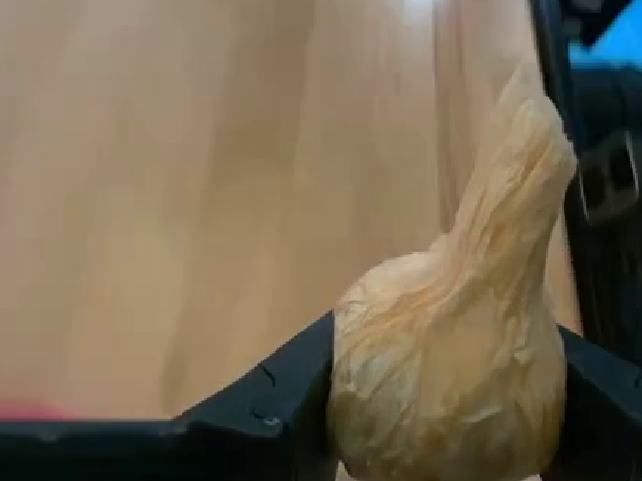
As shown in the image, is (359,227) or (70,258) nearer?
(70,258)

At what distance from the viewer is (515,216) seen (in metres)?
0.07

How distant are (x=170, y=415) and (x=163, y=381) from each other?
0.053ft

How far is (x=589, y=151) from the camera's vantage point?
318 millimetres

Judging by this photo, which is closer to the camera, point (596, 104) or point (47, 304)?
point (47, 304)

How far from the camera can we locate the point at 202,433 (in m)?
0.04

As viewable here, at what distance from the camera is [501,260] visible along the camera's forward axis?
2.89 inches

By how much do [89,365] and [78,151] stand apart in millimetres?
116

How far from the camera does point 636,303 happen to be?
11.44 inches

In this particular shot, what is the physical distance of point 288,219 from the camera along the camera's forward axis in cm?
27.9

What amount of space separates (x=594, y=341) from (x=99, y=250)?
0.29 metres

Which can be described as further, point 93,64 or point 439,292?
point 93,64

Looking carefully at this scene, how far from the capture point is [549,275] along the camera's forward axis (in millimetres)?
298

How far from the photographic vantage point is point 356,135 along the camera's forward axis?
0.32 m

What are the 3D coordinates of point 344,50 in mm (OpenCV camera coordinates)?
(18, -136, 344)

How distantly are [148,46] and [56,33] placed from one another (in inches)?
1.96

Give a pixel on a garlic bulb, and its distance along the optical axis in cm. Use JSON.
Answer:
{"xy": [447, 369], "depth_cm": 7.0}

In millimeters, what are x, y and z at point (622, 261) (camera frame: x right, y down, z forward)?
(192, 14, 285)
